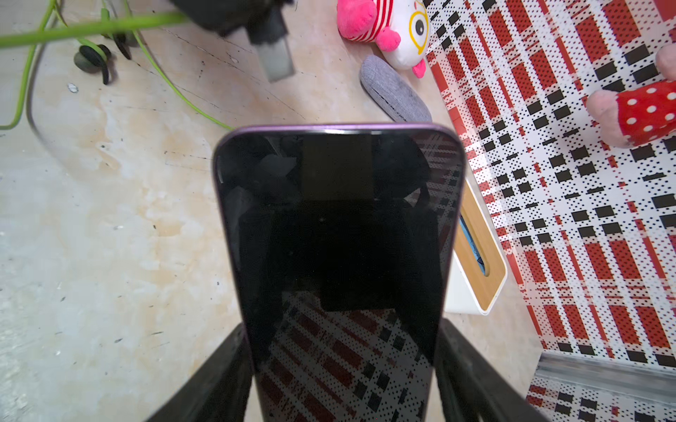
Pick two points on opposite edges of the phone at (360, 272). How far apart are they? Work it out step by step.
Real span ≈ 7.3 cm
Edge pixels: (232, 272), (448, 272)
Apparent span = 448 - 232 = 216 px
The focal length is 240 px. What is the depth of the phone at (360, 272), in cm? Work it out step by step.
Distance from the camera = focal length · real span / apparent span = 240 · 7.3 / 216 = 8.1 cm
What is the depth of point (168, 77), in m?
0.234
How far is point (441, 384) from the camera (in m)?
0.086
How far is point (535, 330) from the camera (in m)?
0.540
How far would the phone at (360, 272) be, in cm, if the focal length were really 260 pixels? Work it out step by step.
Distance from the camera = focal length · real span / apparent span = 260 · 7.3 / 216 = 8.8 cm
